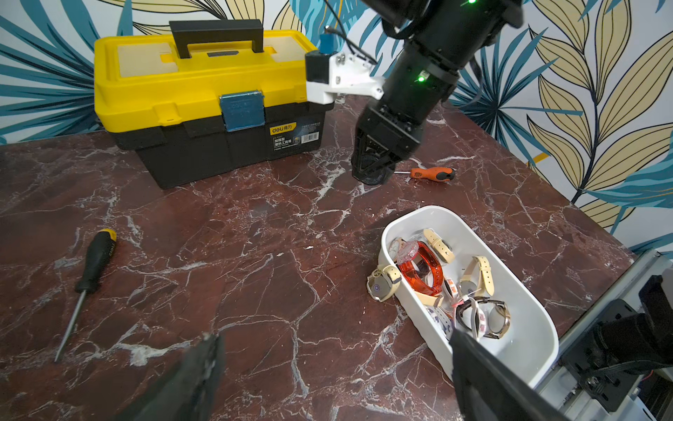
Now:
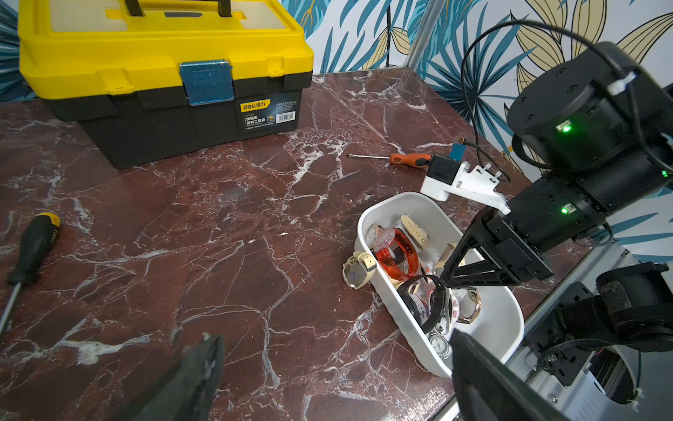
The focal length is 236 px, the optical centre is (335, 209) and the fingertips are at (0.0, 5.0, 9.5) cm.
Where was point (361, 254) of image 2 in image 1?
[385, 267]
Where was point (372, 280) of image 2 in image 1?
[397, 293]
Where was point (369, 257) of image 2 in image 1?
[394, 270]
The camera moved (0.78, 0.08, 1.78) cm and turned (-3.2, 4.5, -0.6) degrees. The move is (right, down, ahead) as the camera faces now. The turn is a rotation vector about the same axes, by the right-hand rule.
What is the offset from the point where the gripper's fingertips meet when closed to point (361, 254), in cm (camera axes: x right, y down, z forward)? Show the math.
Same point in image 1: (385, 267)
Lens distortion: small
Corrected for the turn = (385, 267) rotated by (3.2, -4.5, 0.6) degrees = (365, 253)
Parallax in x = 365 - 361 = 4 px, too small to triangulate
Estimated depth: about 31.8 cm
Right of the camera: about 3.4 cm
Down from the camera: about 5.7 cm
From the fingertips = (right, down, depth) - fingertips = (3.4, 5.7, 31.8) - (0.0, 5.0, 9.5) = (3.4, 0.7, 22.3) cm
Is that point where the fingertips would close? no
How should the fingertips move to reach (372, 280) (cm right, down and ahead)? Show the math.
Same point in image 1: (397, 293)
Lens distortion: small
Corrected for the turn = (397, 293) rotated by (3.2, -4.5, 0.6) degrees = (376, 278)
Parallax in x = 376 - 372 = 4 px, too small to triangulate
Estimated depth: about 34.6 cm
Right of the camera: about 5.4 cm
Down from the camera: about 9.7 cm
From the fingertips = (right, down, depth) - fingertips = (5.4, 9.7, 34.6) - (0.0, 5.0, 9.5) = (5.4, 4.7, 25.1) cm
Is that point where the fingertips would close? no
